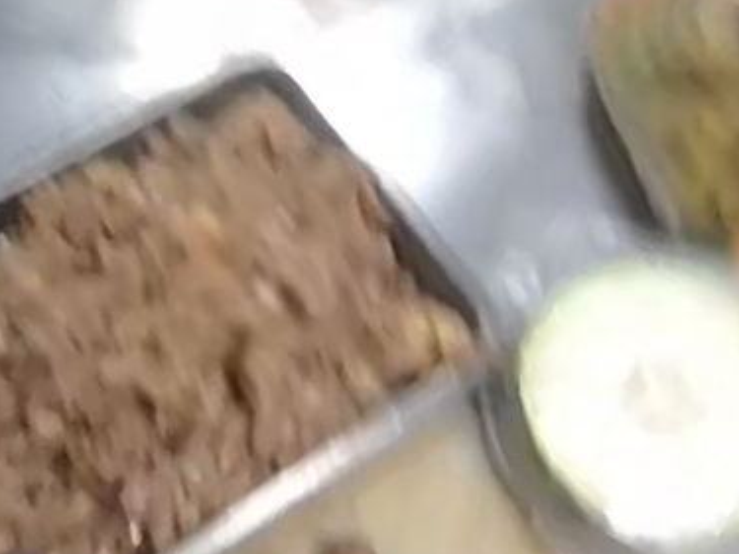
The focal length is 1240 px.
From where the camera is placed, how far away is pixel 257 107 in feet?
2.83

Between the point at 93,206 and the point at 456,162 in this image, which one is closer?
the point at 93,206

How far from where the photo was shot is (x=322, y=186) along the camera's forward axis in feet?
2.75

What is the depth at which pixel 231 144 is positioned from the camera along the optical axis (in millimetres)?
857

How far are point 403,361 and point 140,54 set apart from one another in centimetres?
32.2

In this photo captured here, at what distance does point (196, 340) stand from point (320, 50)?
293mm

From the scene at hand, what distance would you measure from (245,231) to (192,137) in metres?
0.12

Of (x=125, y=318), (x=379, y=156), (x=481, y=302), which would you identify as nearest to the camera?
(x=125, y=318)

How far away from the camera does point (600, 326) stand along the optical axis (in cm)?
78.5

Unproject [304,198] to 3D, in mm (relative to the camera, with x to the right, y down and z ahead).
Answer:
(-44, -53, 832)

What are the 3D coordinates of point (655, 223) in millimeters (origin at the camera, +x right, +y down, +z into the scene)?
(191, -36, 852)

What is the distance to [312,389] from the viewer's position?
0.78 metres

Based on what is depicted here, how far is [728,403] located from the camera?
2.556 ft

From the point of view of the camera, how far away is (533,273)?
826mm

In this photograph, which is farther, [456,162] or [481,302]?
[456,162]

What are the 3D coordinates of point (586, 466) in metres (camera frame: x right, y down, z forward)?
(0.134, 0.118, 0.792)

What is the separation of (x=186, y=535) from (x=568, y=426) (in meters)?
0.24

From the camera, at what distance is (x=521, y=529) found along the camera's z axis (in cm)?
77.8

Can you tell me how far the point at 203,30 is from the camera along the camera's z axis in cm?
93.0

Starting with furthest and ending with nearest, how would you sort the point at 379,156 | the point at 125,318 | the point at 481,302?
the point at 379,156 > the point at 481,302 > the point at 125,318

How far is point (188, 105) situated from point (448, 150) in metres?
0.21

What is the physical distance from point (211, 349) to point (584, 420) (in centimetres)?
23.6
